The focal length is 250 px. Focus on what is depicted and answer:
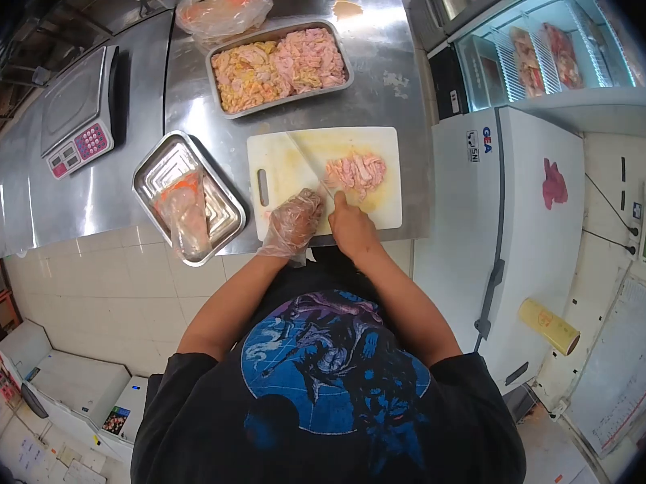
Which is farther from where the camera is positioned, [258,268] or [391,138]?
[391,138]

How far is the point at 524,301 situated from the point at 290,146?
1030mm

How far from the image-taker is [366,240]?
1.583ft

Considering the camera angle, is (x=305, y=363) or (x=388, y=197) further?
(x=388, y=197)

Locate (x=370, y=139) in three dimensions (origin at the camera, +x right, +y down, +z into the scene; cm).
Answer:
(11.1, -23.8, 53.4)

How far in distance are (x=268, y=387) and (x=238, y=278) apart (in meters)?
0.24

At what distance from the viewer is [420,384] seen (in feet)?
0.70

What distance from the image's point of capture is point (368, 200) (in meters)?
0.57

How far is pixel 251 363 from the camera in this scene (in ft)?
0.83

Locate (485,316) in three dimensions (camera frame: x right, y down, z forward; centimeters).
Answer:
(64.4, 28.9, 79.6)

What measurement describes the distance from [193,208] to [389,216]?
0.47 m

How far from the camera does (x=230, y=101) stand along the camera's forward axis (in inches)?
18.08

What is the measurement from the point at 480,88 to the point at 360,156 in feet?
3.32

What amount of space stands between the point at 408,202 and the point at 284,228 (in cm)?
30.5

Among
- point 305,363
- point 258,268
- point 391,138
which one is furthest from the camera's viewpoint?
point 391,138

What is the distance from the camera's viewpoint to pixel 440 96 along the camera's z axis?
1217 mm

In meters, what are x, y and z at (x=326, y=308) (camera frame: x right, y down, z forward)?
(0.006, 0.103, 0.375)

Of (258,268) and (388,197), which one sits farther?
(388,197)

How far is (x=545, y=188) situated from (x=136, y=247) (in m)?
2.24

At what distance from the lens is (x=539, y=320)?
2.092 feet

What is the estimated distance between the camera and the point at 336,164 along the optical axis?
0.54 m

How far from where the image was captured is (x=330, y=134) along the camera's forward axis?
1.721ft

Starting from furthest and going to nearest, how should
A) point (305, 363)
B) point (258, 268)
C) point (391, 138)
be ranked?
point (391, 138) > point (258, 268) > point (305, 363)
